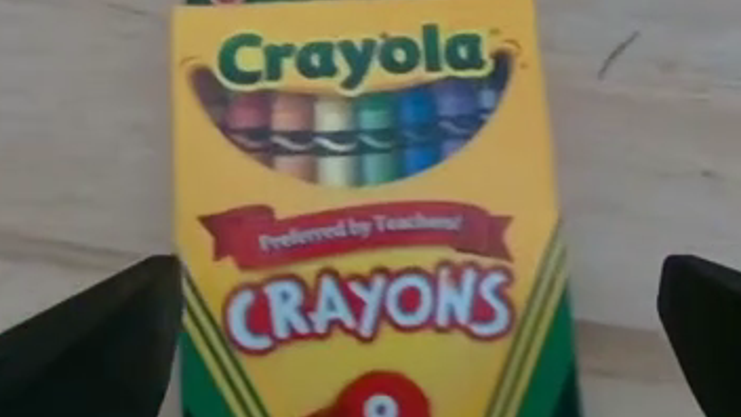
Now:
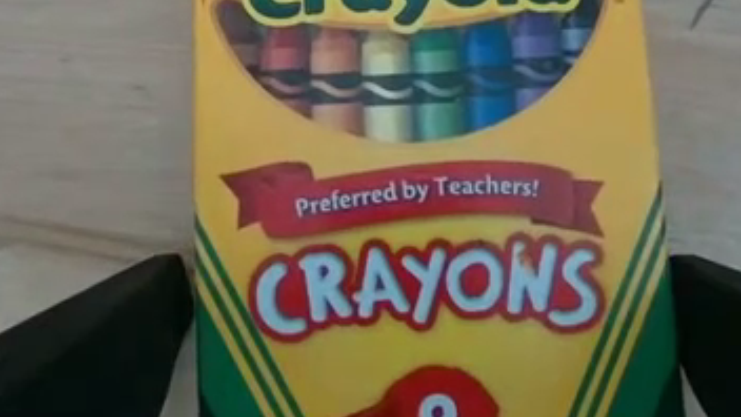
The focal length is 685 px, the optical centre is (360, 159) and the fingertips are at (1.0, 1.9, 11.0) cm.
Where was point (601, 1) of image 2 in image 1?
[509, 67]
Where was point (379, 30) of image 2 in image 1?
[328, 94]
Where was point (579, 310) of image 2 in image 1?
[495, 322]
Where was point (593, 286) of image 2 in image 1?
[506, 302]
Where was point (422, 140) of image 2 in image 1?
[364, 185]
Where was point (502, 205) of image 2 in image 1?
[430, 237]
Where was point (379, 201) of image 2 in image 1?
[330, 236]
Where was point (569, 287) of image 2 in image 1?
[486, 303]
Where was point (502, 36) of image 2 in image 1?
[429, 98]
